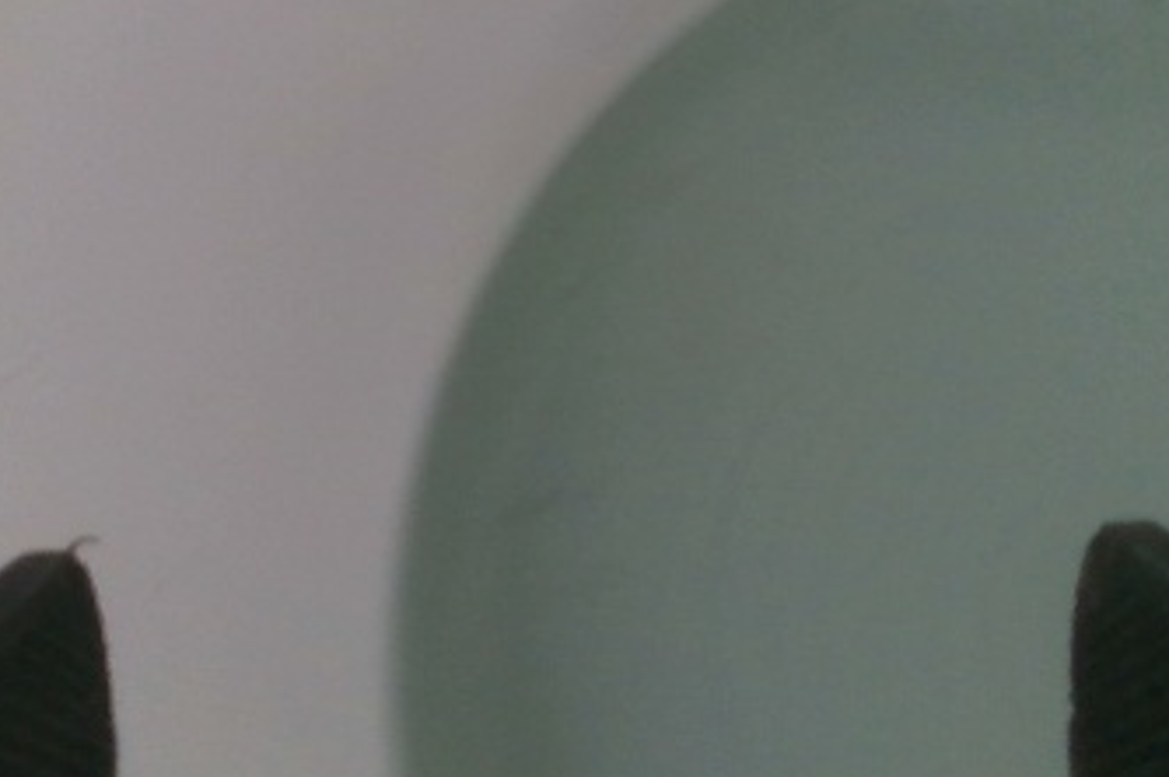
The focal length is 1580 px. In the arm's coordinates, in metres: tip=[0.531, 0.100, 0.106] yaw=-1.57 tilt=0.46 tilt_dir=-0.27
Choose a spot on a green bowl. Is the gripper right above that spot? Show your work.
Green bowl: pixel (992, 327)
Spot straight below the gripper: (481, 544)
Error right in the picture ≈ 0.072 m
Error up in the picture ≈ 0.027 m
Picture right, in the arm's axes = (cos(yaw), sin(yaw)) = (cos(-1.57), sin(-1.57)) = (0.001, -1.000)
Picture up, in the arm's axes = (-sin(yaw), cos(yaw)) = (1.000, 0.001)
Move = error right × picture right + error up × picture up = 0.072 × (0.001, -1.000) + 0.027 × (1.000, 0.001) = (0.027, -0.072) m
New position = tip + move = (0.531, 0.100) + (0.027, -0.072) = (0.558, 0.028) m
Distance to move = √(0.027² + (-0.072)²) = 0.077 m
Lined up (within 0.02 m)? 0.077 ≥ 0.02, so no
